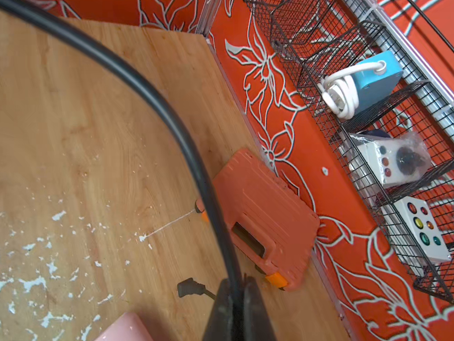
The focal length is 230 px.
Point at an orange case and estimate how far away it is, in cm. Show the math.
Location: (264, 210)
Opposite edges: (219, 172), (307, 263)
Size in pixels = sqrt((307 - 219)^2 + (263 - 172)^2) = 127 px
True size: about 26.6 cm
Depth = focal length * true size / size in pixels = 230 * 26.6 / 127 = 48.2 cm
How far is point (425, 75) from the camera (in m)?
0.368
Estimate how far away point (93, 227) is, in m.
0.408
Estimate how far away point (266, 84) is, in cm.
66.3
